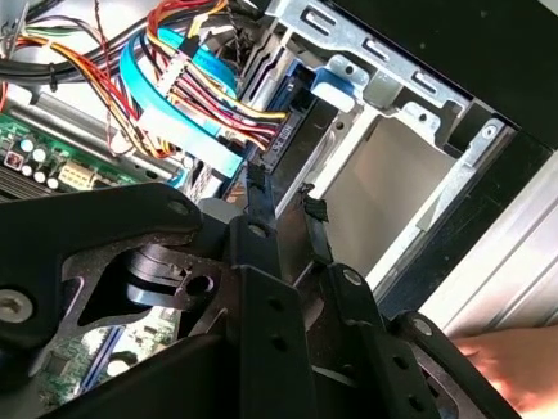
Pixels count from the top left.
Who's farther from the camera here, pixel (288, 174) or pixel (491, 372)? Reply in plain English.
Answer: I'd go with pixel (491, 372).
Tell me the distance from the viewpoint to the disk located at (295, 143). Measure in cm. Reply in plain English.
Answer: Its depth is about 21.3 centimeters.
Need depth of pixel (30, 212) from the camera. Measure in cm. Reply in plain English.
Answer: It's 8.4 centimeters away.
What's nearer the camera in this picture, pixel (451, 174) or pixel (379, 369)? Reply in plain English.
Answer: I'd say pixel (379, 369).
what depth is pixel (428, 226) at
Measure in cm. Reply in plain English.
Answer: Its depth is about 21.8 centimeters.
